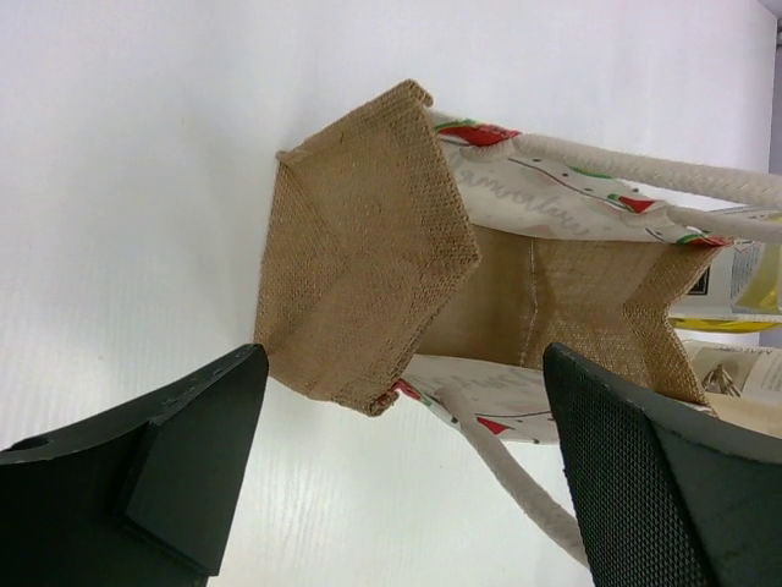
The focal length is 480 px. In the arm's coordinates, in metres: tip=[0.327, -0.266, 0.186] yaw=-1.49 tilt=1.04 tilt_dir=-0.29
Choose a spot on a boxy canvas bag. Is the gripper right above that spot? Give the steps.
Boxy canvas bag: at (367, 245)
Spot straight below the gripper: (271, 340)
Gap right in the image ≈ 0.025 m
Gap up in the image ≈ 0.047 m
Image right, in the arm's axes = (cos(yaw), sin(yaw)) = (cos(-1.49), sin(-1.49)) = (0.081, -0.997)
Image up, in the arm's axes = (-sin(yaw), cos(yaw)) = (0.997, 0.081)
Move = gap right × image right + gap up × image up = 0.025 × (0.081, -0.997) + 0.047 × (0.997, 0.081) = (0.049, -0.021) m
Goal = tip + move = (0.327, -0.266) + (0.049, -0.021) = (0.376, -0.287) m
Distance to move = √(0.049² + (-0.021)²) = 0.053 m
Lined up (within 0.02 m)? 0.053 ≥ 0.02, so no
